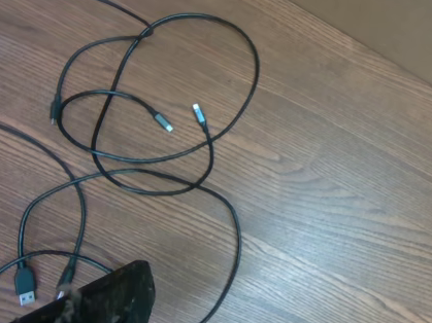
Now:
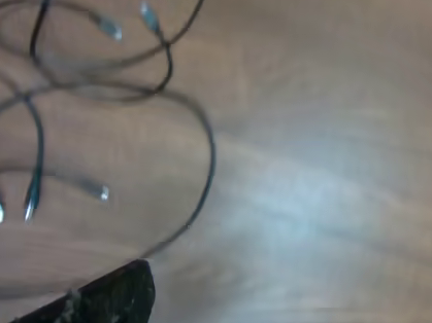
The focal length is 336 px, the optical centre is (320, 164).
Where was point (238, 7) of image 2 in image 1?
[280, 109]
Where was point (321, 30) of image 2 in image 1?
[352, 136]
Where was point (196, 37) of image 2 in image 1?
[238, 135]
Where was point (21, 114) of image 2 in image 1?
[69, 197]
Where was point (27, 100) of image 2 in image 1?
[77, 184]
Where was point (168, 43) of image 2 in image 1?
[212, 139]
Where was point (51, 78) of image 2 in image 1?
[104, 166]
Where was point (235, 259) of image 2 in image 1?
out of view
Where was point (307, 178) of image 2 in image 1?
[324, 281]
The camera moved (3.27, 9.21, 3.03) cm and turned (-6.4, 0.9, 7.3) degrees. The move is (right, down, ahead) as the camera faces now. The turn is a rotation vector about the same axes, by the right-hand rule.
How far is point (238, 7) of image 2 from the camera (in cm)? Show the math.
In image 1: (280, 109)
Lens distortion: small
Without the rotation = (280, 109) rotated by (6.4, -0.9, -7.3) degrees = (264, 76)
Disparity in y = 76 - 7 = 69 px
Pixels from centre = 76 - 164 = -88 px
Depth = (focal length × move down - pixels from centre × move ahead) / disparity = (336 × 9.21 - (-88) × 3.03) / 69 = (3094.56 - (-266.64)) / 69 = 3361.2 / 69 = 48.7 cm
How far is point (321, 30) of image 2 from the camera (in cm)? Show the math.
In image 1: (352, 136)
Lens distortion: small
Without the rotation = (352, 136) rotated by (6.4, -0.9, -7.3) degrees = (341, 94)
Disparity in y = 94 - 30 = 64 px
Pixels from centre = 94 - 164 = -70 px
Depth = (focal length × move down - pixels from centre × move ahead) / disparity = (336 × 9.21 - (-70) × 3.03) / 64 = (3094.56 - (-212.1)) / 64 = 3306.66 / 64 = 51.7 cm
